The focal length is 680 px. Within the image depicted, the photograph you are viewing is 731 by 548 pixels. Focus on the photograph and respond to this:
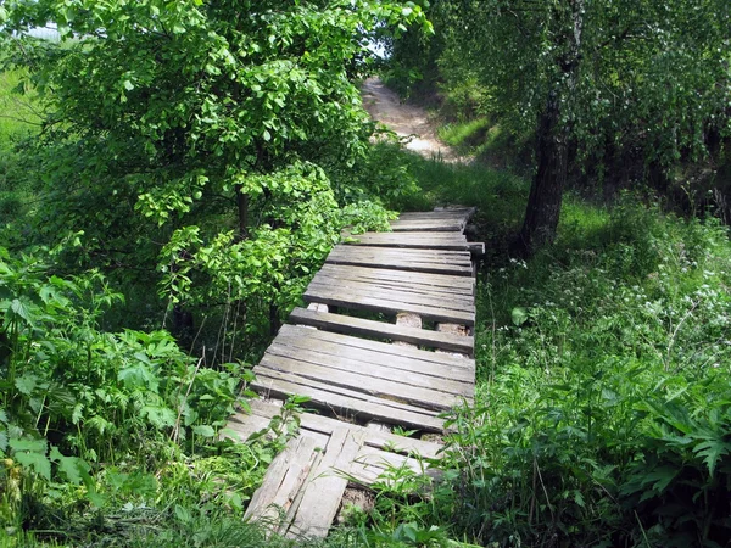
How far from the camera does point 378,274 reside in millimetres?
6062

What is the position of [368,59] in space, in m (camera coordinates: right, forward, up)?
(0.03, 7.05, 2.24)

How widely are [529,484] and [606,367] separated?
0.80 meters

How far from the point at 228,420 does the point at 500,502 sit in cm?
158

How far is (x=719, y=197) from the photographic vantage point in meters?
9.44

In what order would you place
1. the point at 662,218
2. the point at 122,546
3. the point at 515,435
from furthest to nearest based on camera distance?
the point at 662,218, the point at 515,435, the point at 122,546

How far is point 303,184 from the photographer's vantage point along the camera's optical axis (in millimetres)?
6344

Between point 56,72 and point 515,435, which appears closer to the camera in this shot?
point 515,435

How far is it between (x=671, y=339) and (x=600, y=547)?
2.64 m

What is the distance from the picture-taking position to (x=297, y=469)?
3346 mm

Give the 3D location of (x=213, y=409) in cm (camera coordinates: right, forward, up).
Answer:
(-84, 374, -75)

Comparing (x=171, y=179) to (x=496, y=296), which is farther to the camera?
(x=496, y=296)

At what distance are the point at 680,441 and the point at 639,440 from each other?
0.30 m

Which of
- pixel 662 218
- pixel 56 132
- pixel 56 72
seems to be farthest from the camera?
pixel 662 218

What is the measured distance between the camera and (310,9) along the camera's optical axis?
6.35m

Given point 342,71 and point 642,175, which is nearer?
point 342,71

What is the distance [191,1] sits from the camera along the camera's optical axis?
5246 millimetres

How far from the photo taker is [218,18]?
638cm

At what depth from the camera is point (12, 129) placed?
49.6 feet

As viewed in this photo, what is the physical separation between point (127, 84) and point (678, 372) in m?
4.59

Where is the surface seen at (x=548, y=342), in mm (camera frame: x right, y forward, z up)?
(1746, 6445, -655)

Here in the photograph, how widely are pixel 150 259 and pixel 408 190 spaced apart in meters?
2.90

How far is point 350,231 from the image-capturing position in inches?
276
